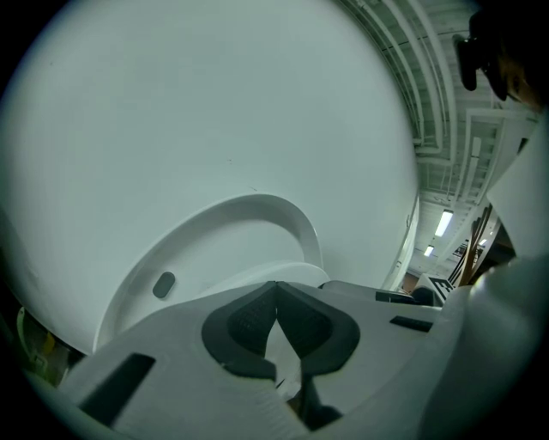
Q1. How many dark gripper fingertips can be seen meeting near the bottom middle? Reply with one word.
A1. Two

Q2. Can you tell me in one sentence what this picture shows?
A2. A fisheye view past a grey gripper with dark fingertips shows a smooth white surface with a rounded white shape on it, and a room with ceiling pipes and lights off to the right.

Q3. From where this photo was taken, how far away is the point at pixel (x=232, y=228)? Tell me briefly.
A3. 190 mm from the camera.

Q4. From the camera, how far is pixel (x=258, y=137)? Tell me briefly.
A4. Somewhere near 196 mm.

